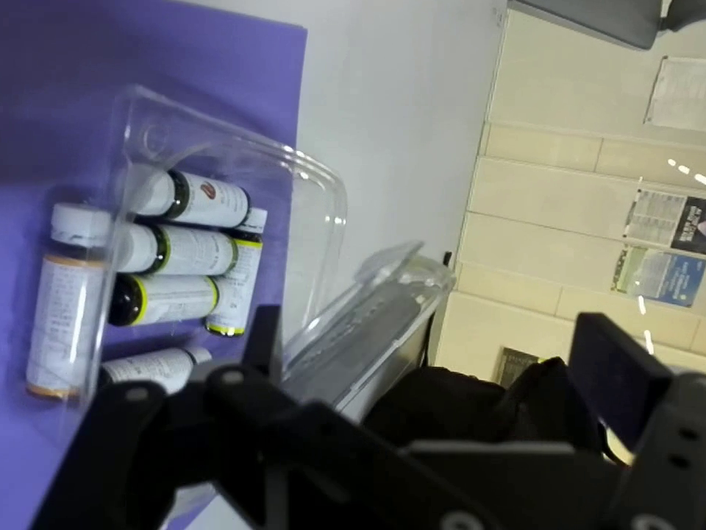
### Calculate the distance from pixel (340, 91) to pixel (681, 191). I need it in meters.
around 4.161 m

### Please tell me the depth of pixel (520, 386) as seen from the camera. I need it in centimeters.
around 81.2 cm

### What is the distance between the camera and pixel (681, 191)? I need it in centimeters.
around 387.2 cm

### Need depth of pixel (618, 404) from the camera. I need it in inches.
around 5.4 in

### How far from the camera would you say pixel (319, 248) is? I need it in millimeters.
around 457 mm

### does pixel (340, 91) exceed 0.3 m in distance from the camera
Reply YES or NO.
YES

